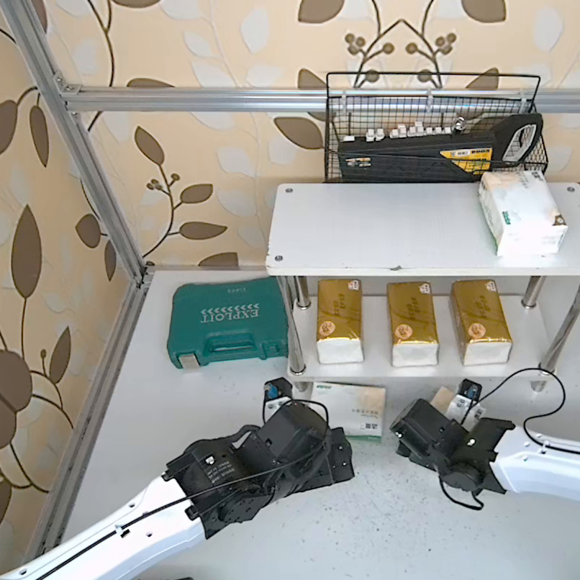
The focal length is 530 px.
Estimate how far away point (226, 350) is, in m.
1.084
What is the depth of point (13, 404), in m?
0.842
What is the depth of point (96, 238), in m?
1.125
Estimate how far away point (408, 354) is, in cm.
95.1
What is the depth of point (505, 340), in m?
0.937
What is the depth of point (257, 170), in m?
1.064
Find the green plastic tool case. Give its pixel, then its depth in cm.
(231, 319), 107.0 cm
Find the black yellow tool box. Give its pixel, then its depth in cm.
(455, 150), 82.6 cm
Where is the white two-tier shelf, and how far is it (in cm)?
(380, 235), 79.6 cm
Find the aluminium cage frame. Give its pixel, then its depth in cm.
(85, 109), 96.6 cm
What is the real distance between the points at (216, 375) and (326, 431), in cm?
54.0
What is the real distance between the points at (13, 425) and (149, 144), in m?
0.556
